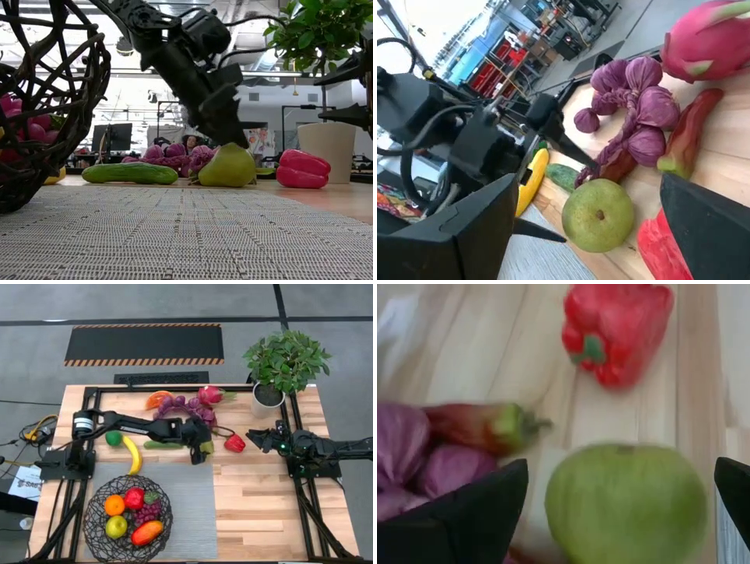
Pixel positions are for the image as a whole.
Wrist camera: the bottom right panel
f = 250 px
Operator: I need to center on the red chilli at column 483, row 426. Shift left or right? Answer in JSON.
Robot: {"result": "left"}
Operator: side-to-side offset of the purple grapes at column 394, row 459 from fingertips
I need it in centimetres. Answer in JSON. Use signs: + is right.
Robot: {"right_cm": -11.9}
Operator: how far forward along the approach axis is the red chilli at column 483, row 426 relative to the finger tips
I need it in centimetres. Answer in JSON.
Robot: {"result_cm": 6.5}
